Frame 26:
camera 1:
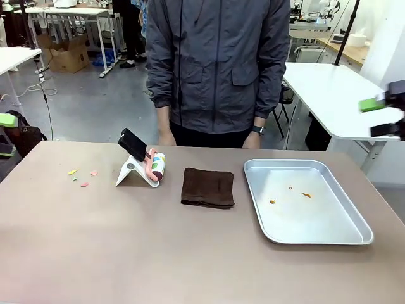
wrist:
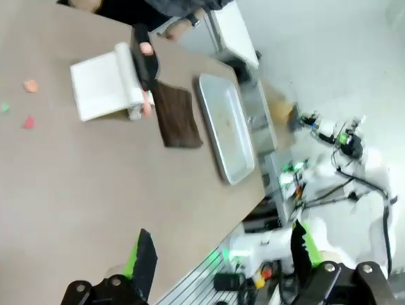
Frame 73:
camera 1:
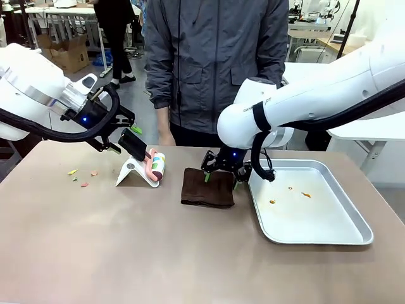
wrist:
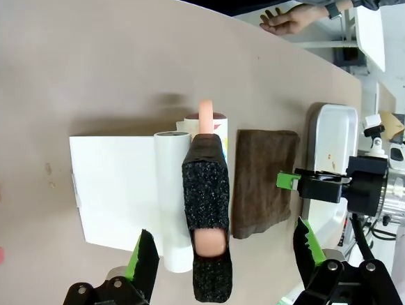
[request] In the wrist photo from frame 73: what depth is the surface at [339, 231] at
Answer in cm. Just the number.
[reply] 81.5
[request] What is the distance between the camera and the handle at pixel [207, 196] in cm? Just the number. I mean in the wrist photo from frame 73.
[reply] 10.7
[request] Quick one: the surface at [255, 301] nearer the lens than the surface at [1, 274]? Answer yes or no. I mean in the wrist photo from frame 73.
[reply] No
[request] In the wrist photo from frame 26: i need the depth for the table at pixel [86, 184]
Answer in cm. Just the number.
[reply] 37.3
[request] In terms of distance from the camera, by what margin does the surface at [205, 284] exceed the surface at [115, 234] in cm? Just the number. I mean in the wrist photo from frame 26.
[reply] 41.3
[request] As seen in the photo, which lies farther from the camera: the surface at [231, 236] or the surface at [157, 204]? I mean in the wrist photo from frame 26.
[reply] surface at [231, 236]
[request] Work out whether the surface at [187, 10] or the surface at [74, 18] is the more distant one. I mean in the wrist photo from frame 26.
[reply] surface at [187, 10]
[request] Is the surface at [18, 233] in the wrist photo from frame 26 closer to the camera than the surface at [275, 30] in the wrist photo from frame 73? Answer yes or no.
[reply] Yes
